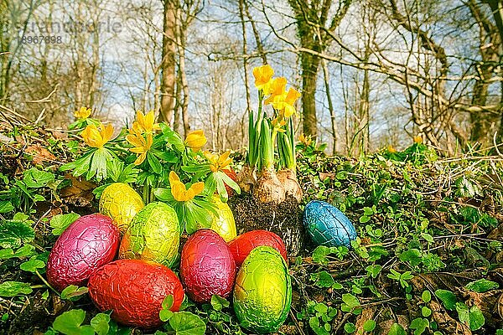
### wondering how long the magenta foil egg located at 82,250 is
About 42 millimetres.

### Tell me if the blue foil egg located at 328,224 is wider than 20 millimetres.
Yes.

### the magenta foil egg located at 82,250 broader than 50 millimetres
No.

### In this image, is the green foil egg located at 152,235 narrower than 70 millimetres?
Yes.

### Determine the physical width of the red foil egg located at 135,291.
About 29 millimetres.

